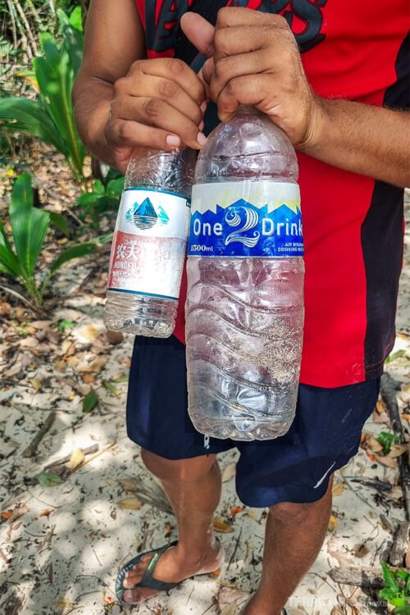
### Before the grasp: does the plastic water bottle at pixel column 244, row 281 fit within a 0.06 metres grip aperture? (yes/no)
no

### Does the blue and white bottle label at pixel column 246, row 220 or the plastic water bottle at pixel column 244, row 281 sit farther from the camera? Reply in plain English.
Depth comparison of the blue and white bottle label at pixel column 246, row 220 and the plastic water bottle at pixel column 244, row 281: the farther is the plastic water bottle.

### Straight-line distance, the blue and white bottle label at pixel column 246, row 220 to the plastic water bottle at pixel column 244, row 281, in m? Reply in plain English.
Straight-line distance, the blue and white bottle label at pixel column 246, row 220 to the plastic water bottle at pixel column 244, row 281: 0.101 metres.

